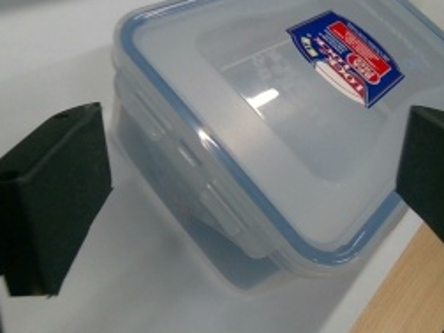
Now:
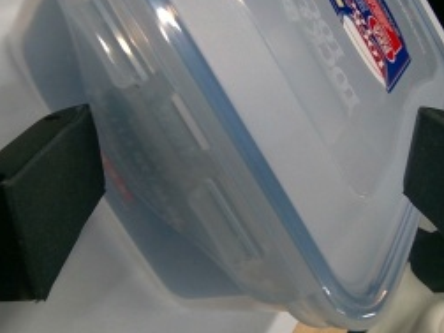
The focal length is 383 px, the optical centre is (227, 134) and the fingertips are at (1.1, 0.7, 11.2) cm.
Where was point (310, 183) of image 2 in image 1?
[283, 178]
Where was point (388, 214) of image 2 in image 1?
[363, 194]
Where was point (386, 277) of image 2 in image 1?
[361, 240]
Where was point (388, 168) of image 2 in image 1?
[365, 162]
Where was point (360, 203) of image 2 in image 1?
[331, 188]
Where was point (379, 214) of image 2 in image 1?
[353, 194]
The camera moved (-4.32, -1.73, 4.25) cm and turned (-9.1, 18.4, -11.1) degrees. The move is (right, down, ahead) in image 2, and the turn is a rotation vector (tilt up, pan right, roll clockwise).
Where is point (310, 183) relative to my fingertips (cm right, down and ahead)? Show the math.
In image 1: (283, 178)
Lens distortion: small
With the camera's turn undone = (283, 178) rotated by (9.1, -18.4, 11.1) degrees = (156, 115)
Disparity in x = 156 - 310 = -154 px
Pixels from centre = 156 - 227 = -71 px
Depth = (focal length * move right - pixels from centre * move ahead) / disparity = (383 * (-4.32) - (-71) * 4.25) / (-154) = (-1654.56 - (-301.75)) / (-154) = -1352.81 / (-154) = 8.8 cm
Right of the camera = (x - centre x) * depth / focal length = (310 - 227) * 8.8 / 383 = 1.9 cm
Down from the camera = (y - centre y) * depth / focal length = (183 - 134) * 8.8 / 383 = 1.1 cm
Offset = (right, down, depth) - fingertips = (1.9, 1.1, 8.8) - (1.1, 0.7, 11.2) = (0.8, 0.4, -2.4) cm
Between the fingers? yes
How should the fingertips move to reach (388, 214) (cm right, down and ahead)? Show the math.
In image 1: (363, 194)
Lens distortion: small
With the camera's turn undone = (363, 194) rotated by (9.1, -18.4, 11.1) degrees = (227, 143)
Disparity in x = 227 - 388 = -161 px
Pixels from centre = 227 - 227 = 0 px
Depth = (focal length * move right - pixels from centre * move ahead) / disparity = (383 * (-4.32) - 0 * 4.25) / (-161) = (-1654.56 - 0) / (-161) = -1654.56 / (-161) = 10.3 cm
Right of the camera = (x - centre x) * depth / focal length = (388 - 227) * 10.3 / 383 = 4.3 cm
Down from the camera = (y - centre y) * depth / focal length = (214 - 134) * 10.3 / 383 = 2.2 cm
Offset = (right, down, depth) - fingertips = (4.3, 2.2, 10.3) - (1.1, 0.7, 11.2) = (3.2, 1.5, -0.9) cm
Between the fingers? maybe
